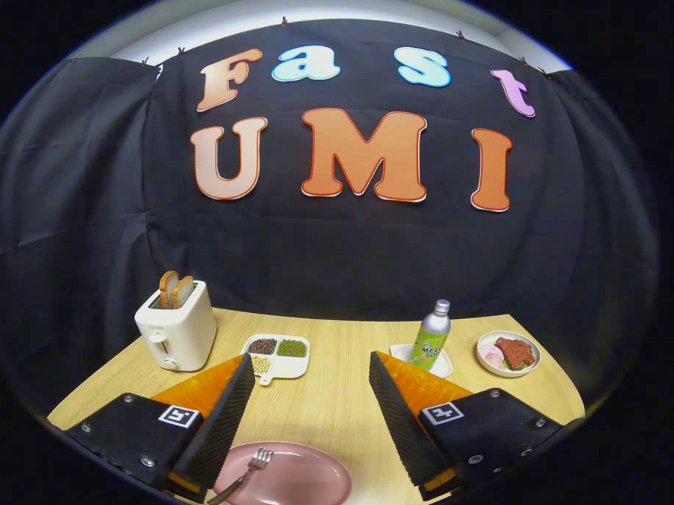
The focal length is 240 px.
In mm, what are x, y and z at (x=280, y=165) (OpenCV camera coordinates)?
(-164, -304, 668)

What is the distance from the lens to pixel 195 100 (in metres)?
0.598

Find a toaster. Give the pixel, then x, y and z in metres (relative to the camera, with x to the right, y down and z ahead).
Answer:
[177, 333], at (-0.294, 0.174, 0.351)

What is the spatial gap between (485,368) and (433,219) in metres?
0.490

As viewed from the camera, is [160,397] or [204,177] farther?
[204,177]

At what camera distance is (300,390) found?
399mm

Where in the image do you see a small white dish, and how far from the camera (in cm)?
[441,366], 45.4 cm

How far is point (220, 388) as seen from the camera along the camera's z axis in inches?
3.49

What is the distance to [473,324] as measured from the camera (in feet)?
2.096

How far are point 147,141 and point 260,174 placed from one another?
0.545 metres

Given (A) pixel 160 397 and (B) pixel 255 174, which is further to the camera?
(B) pixel 255 174

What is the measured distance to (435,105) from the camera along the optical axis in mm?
551

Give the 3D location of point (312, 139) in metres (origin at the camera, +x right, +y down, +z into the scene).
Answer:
(-0.063, -0.381, 0.632)

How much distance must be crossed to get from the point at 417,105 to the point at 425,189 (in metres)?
0.303

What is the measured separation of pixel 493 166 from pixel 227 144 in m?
0.852

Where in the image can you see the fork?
[243, 474]

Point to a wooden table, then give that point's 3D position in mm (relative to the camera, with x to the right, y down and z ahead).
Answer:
(335, 410), at (7, 328, 346)

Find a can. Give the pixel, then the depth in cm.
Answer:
[432, 333], 40.8 cm

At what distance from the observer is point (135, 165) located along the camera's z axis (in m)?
0.620

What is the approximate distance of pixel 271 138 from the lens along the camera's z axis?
2.103ft

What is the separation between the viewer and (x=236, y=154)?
2.187 feet

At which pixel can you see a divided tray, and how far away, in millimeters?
(276, 357), 480 millimeters

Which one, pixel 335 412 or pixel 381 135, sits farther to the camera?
pixel 381 135
